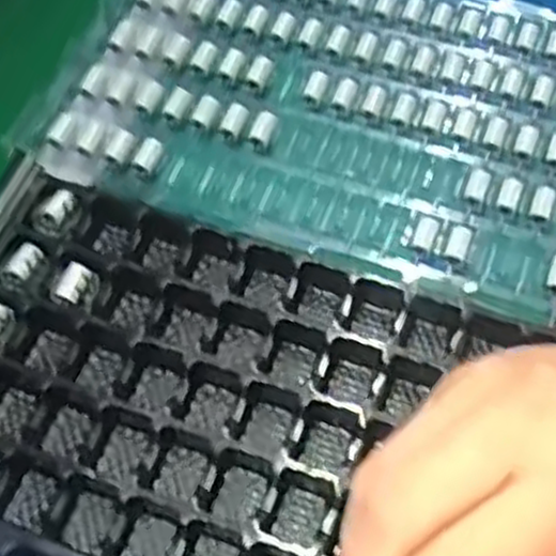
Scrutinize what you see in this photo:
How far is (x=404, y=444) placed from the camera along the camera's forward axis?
0.233 metres

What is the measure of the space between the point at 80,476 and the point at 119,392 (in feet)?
0.150

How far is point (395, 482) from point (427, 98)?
35.8cm

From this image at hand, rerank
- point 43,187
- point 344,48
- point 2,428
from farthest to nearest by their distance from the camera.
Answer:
point 344,48 → point 43,187 → point 2,428

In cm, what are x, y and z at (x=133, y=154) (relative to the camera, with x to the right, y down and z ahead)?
(-9.0, -7.7, 52.3)

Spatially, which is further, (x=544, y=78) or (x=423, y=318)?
(x=544, y=78)

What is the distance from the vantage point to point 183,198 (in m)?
0.509

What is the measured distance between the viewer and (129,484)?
0.405 meters

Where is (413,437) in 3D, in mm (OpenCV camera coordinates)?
(39, 46, 232)

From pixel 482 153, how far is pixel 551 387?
31.4cm

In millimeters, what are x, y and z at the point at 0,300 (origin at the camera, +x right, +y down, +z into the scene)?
(-153, 13, 467)

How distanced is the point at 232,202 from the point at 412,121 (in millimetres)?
125

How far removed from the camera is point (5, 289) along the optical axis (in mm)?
469

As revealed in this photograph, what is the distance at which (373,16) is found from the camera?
56.8cm

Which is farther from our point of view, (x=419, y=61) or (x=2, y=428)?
(x=419, y=61)

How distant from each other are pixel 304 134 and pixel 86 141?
0.449ft

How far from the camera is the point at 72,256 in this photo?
18.91 inches

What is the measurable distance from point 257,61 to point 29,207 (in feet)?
0.579

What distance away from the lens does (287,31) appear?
57.1 centimetres

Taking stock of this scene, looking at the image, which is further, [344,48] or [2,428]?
[344,48]

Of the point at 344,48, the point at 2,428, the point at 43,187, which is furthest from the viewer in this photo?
the point at 344,48

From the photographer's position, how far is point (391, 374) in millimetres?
439

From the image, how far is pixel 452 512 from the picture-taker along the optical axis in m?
0.208
